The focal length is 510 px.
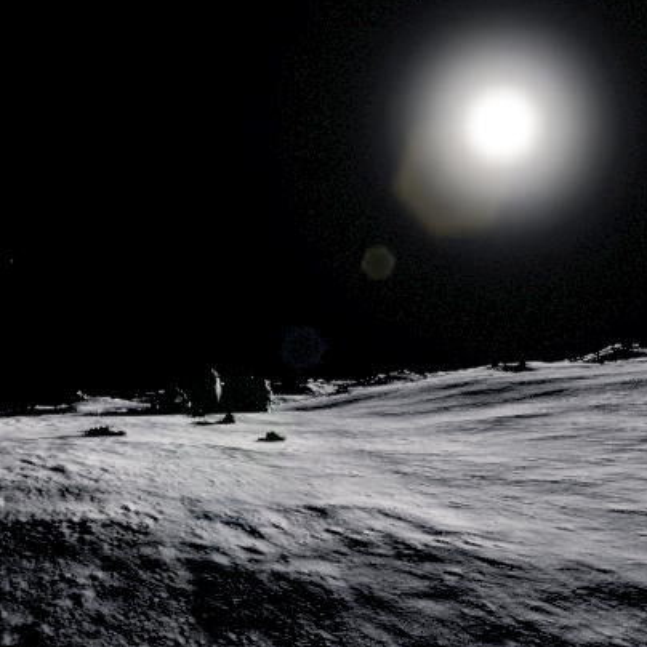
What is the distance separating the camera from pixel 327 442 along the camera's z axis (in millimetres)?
42910

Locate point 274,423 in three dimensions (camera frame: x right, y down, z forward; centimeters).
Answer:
(-626, 1349, 6915)

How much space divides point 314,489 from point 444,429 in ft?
103

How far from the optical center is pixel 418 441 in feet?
141

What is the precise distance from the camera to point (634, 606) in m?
12.4

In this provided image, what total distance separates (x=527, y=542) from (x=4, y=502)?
1798cm

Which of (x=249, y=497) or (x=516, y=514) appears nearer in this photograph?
(x=516, y=514)

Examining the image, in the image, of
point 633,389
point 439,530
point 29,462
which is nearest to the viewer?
point 439,530

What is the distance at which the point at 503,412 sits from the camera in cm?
6226

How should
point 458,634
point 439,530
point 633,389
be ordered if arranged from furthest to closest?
point 633,389
point 439,530
point 458,634

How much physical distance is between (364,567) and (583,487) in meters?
12.8

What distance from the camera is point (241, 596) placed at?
13.6m

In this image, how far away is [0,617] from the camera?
40.8ft

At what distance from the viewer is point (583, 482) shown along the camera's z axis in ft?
76.8

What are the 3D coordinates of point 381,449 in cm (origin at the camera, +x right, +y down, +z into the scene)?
(443, 938, 3806)

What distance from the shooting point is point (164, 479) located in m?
22.9

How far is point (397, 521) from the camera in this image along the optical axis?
1893cm

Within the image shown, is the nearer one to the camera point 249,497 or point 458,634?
point 458,634

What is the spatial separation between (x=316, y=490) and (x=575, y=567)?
36.0 feet

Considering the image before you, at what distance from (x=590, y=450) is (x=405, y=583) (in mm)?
22811

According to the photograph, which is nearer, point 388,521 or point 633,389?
point 388,521

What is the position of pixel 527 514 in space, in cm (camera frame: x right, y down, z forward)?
(779, 730, 1939)

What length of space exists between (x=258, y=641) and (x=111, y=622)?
11.6 feet
